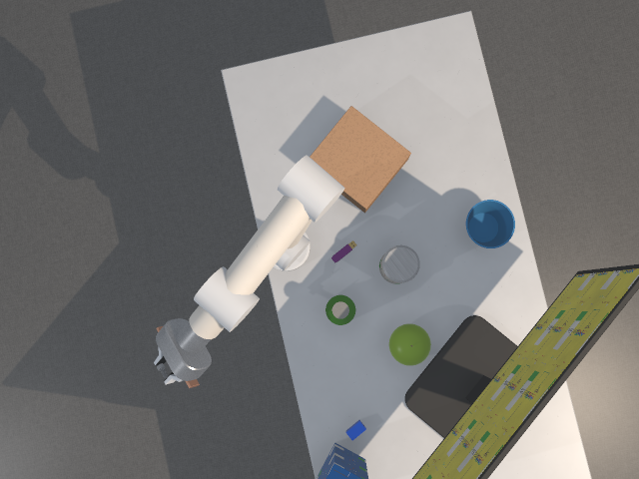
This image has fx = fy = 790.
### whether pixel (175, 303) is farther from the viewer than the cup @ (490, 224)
Yes

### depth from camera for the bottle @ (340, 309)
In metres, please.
1.39 m

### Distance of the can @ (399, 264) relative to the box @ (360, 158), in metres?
0.21 m

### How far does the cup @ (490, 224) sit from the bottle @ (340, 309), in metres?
0.35 m

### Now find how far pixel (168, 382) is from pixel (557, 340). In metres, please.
0.62 m

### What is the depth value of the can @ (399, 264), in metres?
1.39 m

